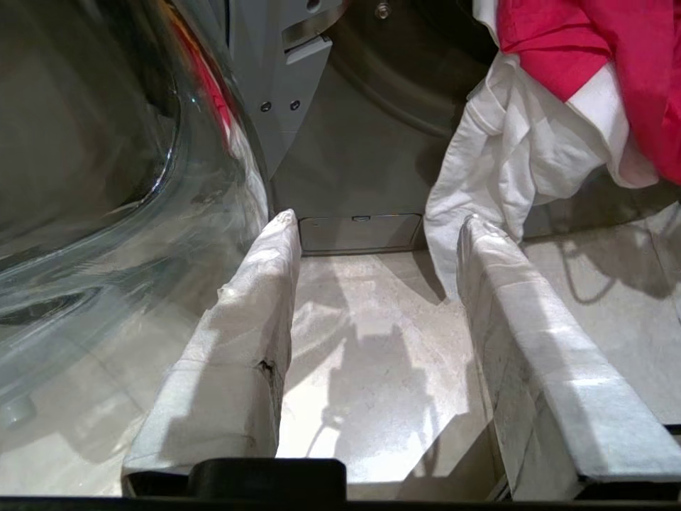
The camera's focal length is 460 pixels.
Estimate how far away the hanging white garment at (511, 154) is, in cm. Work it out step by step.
Real size ~ 16.0 cm
Opposite edges: (427, 203), (619, 93)
Size in the image = sqrt((619 - 427)**2 + (203 - 93)**2) = 221 px
Distance from the camera = focal length * real size / size in the image = 460 * 16.0 / 221 = 33.3 cm
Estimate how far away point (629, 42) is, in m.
0.263
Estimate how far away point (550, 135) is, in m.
0.298
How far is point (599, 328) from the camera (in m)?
0.715
